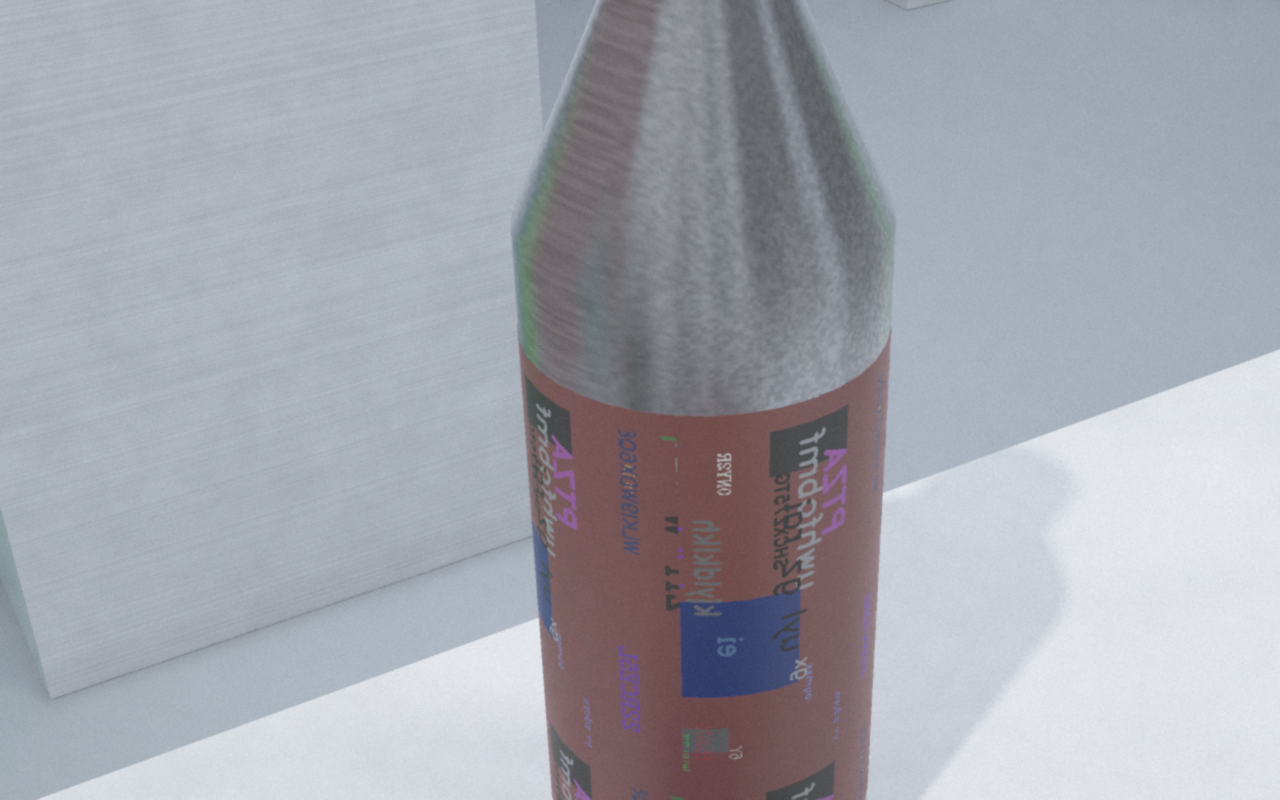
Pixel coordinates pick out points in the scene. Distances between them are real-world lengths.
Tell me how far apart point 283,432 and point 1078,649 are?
115.6cm

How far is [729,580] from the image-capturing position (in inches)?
10.31

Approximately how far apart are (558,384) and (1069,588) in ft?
0.582

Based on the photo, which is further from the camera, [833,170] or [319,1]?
[319,1]

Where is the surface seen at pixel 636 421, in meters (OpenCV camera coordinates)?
(-0.001, 0.003, 0.250)

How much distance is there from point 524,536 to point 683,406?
4.608 feet

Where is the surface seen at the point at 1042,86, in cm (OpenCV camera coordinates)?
(60.3, -47.0, 260.9)

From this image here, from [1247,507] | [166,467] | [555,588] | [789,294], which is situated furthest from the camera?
[166,467]

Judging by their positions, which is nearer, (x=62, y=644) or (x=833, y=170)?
(x=833, y=170)

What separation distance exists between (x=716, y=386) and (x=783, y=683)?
57 millimetres

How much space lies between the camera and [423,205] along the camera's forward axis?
1429 millimetres

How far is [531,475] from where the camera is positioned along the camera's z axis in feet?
0.909

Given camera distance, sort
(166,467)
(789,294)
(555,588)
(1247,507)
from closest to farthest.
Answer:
(789,294)
(555,588)
(1247,507)
(166,467)

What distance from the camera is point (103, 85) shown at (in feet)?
4.116

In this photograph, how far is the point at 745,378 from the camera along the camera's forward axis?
24.4cm

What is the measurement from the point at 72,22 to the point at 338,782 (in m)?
1.004

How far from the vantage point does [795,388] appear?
24.8cm

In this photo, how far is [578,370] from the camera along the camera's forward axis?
25.1 cm

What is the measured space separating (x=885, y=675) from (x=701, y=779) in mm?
93

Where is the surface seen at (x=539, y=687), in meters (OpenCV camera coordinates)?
(-0.021, 0.060, 0.365)

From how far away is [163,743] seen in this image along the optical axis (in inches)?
55.74

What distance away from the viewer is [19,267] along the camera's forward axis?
128.3 centimetres
